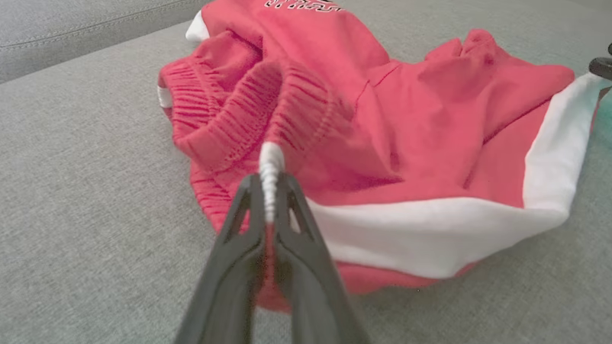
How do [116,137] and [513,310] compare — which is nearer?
[513,310]

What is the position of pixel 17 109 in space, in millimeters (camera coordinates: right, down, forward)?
(-191, -41, 225)

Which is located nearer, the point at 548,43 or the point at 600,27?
the point at 548,43

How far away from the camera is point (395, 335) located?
0.149m

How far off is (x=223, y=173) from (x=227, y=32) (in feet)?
0.348

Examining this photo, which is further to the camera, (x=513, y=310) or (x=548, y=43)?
(x=548, y=43)

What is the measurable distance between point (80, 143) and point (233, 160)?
0.402 ft

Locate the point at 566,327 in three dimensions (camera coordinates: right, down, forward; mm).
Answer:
(108, 65, 165)

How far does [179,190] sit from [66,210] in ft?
0.175

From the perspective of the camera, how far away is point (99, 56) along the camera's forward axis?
0.285 m

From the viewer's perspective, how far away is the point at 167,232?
6.42 inches

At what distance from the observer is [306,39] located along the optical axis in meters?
0.229

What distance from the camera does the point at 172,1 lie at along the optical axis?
482mm

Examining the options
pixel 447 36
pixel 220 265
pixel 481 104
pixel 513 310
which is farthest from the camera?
pixel 447 36

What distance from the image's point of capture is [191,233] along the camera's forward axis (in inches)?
6.48

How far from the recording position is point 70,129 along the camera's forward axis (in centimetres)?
20.8

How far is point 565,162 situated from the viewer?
0.213 m

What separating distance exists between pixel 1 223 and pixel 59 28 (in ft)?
1.131

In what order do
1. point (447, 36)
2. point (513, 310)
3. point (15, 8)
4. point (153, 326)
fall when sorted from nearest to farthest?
point (153, 326) < point (513, 310) < point (447, 36) < point (15, 8)

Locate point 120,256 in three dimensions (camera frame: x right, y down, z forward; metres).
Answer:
(-0.078, 0.036, 0.153)

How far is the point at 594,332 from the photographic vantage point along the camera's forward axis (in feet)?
0.547

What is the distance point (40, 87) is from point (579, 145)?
354mm

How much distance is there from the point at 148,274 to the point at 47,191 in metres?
0.075
